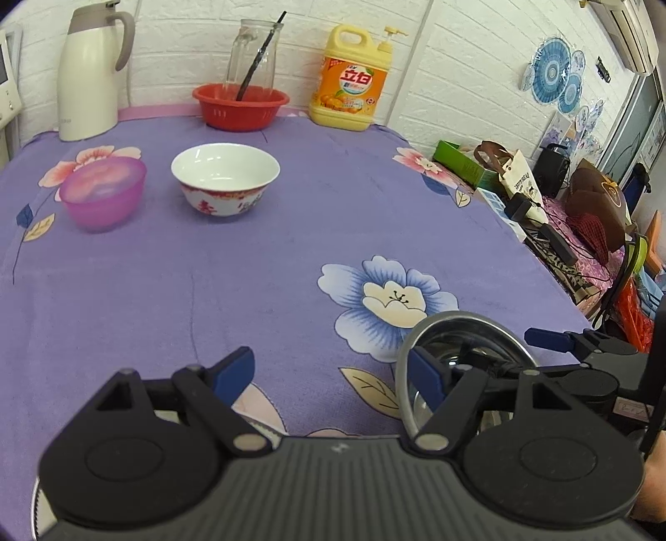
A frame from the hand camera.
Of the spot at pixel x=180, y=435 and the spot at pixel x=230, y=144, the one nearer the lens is the spot at pixel x=180, y=435.
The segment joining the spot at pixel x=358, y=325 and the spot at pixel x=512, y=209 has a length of 24.1 inches.
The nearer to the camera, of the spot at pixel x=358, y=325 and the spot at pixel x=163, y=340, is the spot at pixel x=163, y=340.
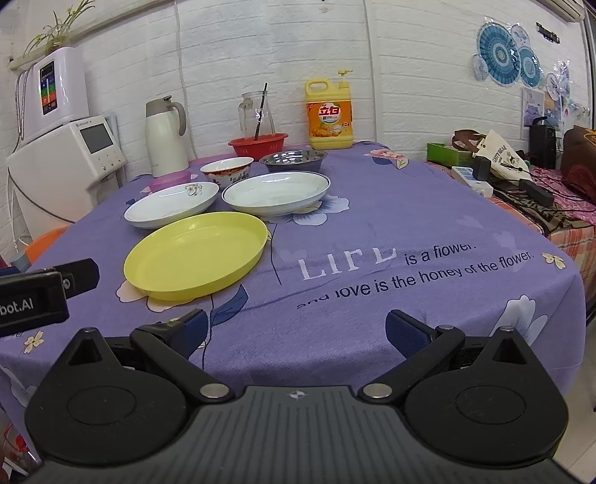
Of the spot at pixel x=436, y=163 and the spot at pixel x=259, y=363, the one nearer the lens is the spot at pixel x=259, y=363.
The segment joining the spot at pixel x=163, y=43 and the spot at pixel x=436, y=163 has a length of 42.4 inches.
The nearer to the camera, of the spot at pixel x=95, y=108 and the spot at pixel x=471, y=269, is the spot at pixel x=471, y=269.
